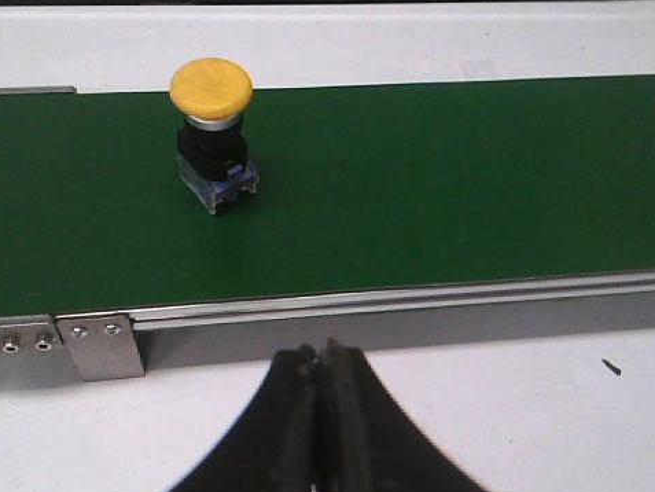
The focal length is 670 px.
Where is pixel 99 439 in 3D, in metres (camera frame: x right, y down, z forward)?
(-0.120, 0.101, 0.356)

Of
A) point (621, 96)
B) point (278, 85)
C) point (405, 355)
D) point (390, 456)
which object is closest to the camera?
point (390, 456)

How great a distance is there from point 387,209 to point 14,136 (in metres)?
0.21

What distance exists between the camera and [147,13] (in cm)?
54.9

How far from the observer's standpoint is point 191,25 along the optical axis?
0.55 meters

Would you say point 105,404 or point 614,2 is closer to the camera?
point 105,404

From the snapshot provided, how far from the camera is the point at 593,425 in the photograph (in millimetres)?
385

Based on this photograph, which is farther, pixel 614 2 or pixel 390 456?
pixel 614 2

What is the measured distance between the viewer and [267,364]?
1.278 ft

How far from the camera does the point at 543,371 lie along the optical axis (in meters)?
0.40

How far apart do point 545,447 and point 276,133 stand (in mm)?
233

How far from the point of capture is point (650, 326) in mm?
426

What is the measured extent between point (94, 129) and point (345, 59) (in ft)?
0.76

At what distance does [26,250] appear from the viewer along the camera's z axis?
33.5cm

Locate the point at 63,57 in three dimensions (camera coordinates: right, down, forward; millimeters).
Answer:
(-200, -144, 510)

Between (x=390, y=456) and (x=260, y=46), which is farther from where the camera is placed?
(x=260, y=46)

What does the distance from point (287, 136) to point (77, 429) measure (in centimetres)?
19.8

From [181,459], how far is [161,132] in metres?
0.18

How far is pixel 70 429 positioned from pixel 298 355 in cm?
28.6

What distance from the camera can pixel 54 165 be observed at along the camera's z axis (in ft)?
1.21

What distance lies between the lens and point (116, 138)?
1.257 feet

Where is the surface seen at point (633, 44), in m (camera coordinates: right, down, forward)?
(0.262, -0.172, 0.584)

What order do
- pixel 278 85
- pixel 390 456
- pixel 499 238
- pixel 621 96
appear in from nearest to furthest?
pixel 390 456
pixel 499 238
pixel 621 96
pixel 278 85
